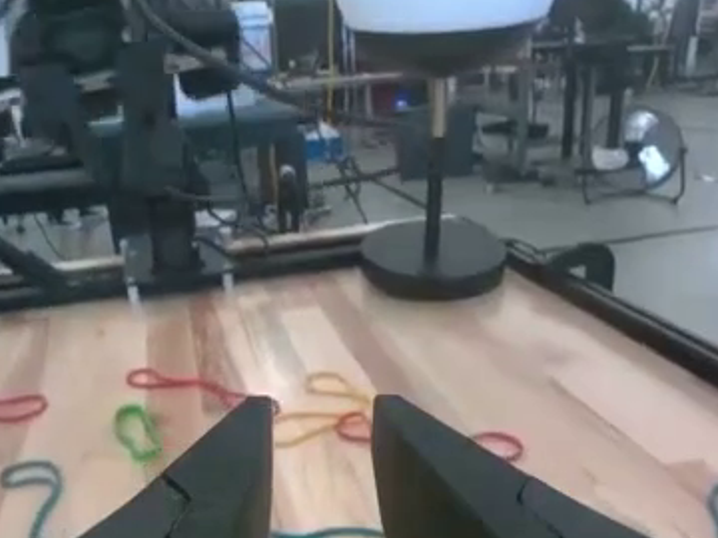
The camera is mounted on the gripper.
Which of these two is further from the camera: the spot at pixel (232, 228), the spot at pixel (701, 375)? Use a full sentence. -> Of the spot at pixel (232, 228) and the spot at pixel (701, 375), the one sitting further away is the spot at pixel (232, 228).
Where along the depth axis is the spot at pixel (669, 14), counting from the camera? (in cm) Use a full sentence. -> Along the camera's viewing axis, the spot at pixel (669, 14) is 470 cm out.
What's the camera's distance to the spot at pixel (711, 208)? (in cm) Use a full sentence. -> The picture puts the spot at pixel (711, 208) at a depth of 400 cm.
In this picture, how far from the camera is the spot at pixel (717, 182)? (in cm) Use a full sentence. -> The distance between the lens and the spot at pixel (717, 182) is 451 cm.
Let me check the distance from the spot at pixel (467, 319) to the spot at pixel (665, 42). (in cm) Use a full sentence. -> The 3D distance between the spot at pixel (467, 319) and the spot at pixel (665, 42) comes to 480 cm.
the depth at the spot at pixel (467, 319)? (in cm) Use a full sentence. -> The spot at pixel (467, 319) sits 62 cm from the camera.
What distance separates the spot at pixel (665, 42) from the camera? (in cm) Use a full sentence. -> Seen from the camera, the spot at pixel (665, 42) lies at a depth of 475 cm.
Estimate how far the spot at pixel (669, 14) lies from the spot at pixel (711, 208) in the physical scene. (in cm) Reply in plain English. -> Straight-line distance, the spot at pixel (711, 208) to the spot at pixel (669, 14): 150 cm.
